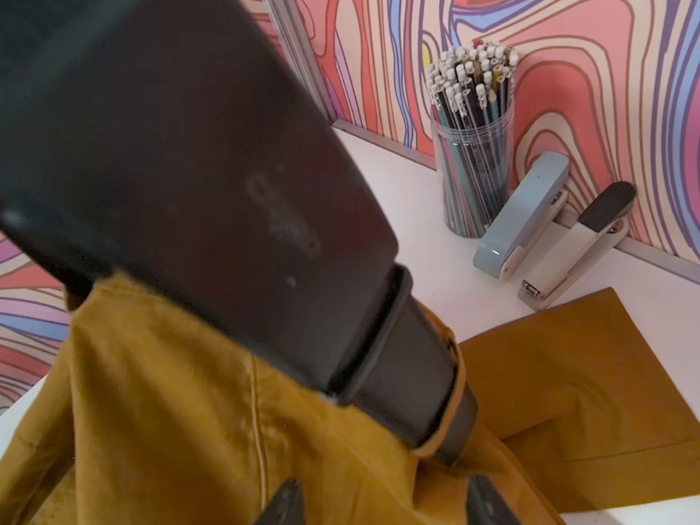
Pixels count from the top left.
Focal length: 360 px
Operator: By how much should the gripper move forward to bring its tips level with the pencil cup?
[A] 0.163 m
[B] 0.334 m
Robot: B
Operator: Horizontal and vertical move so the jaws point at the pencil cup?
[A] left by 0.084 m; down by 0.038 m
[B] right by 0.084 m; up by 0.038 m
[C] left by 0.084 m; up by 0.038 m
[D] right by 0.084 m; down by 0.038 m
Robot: B
